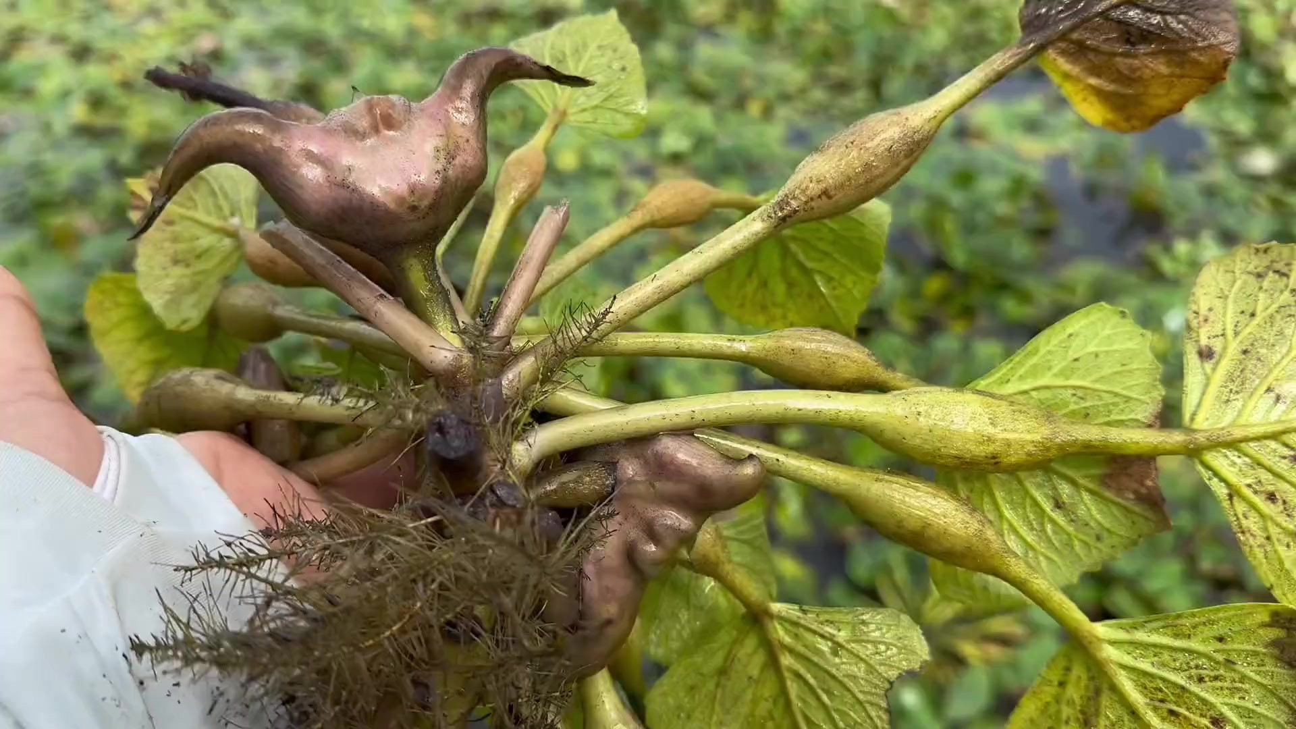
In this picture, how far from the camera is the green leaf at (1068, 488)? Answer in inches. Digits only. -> 7.4
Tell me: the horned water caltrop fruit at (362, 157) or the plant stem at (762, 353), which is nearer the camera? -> horned water caltrop fruit
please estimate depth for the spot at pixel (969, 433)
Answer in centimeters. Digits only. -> 17.1
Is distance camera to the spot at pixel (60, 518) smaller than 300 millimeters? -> yes
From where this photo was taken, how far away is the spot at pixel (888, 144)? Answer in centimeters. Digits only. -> 18.7
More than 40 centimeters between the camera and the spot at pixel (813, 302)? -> no
